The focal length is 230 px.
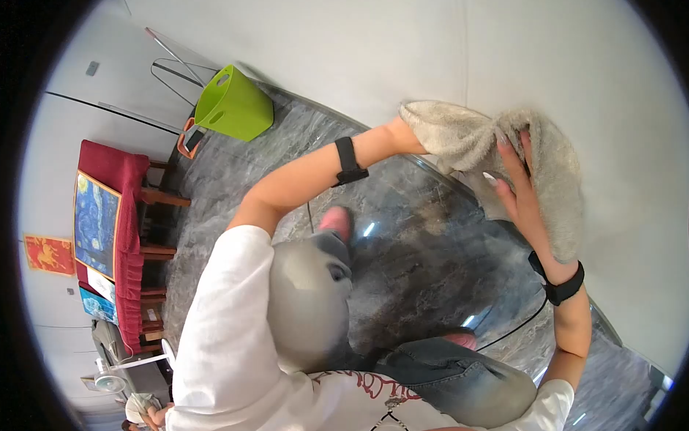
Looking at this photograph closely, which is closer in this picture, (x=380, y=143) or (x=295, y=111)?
(x=380, y=143)

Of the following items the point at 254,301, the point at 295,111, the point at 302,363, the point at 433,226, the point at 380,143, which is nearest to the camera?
the point at 254,301

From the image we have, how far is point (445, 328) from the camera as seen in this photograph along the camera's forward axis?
0.52m

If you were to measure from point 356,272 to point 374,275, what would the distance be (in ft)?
0.19

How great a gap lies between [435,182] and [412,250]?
7.91 inches

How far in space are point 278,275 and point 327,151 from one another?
0.601 ft

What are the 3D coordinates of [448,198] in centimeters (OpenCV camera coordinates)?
(28.1, -4.9, 56.5)

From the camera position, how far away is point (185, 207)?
1.20m

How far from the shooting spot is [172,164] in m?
1.35

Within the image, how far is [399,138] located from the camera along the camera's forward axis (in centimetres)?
31.0

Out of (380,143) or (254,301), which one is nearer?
(254,301)

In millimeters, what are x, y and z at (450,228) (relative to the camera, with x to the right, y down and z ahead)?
(278, 33, 551)

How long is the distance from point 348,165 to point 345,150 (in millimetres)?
23

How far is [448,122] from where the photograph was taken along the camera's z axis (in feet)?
0.76

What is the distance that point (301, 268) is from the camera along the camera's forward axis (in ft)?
0.70

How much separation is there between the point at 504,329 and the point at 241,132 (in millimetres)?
1152

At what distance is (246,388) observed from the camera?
10.7 cm

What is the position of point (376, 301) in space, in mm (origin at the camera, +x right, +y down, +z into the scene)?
(91, 248, 616)

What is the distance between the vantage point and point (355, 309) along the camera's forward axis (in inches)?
25.09

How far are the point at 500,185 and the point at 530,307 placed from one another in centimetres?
48.0

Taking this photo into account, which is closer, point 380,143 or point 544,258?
point 544,258

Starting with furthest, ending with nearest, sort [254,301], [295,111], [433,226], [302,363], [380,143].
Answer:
[295,111]
[433,226]
[380,143]
[302,363]
[254,301]

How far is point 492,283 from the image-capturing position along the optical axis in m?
0.48
